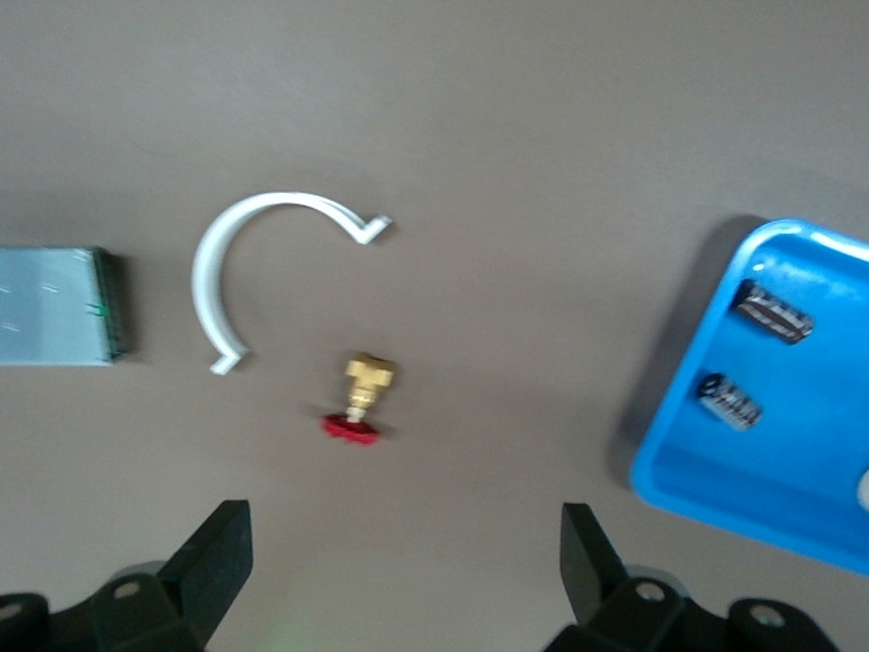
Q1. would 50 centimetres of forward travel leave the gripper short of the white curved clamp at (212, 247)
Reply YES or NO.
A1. NO

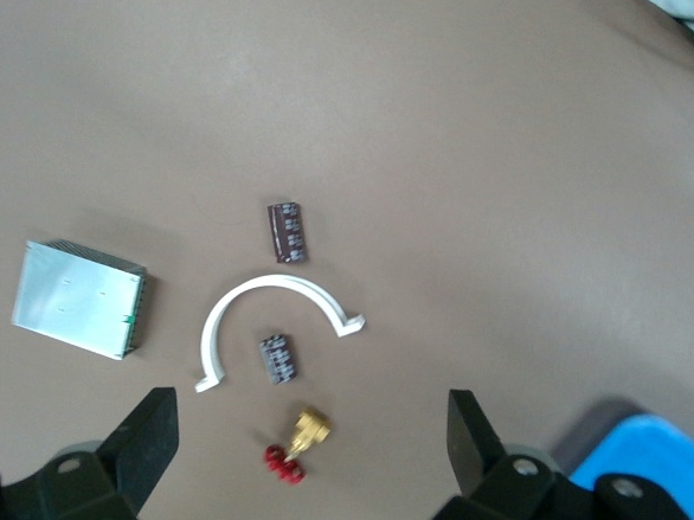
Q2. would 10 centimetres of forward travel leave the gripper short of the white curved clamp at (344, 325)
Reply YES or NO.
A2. YES

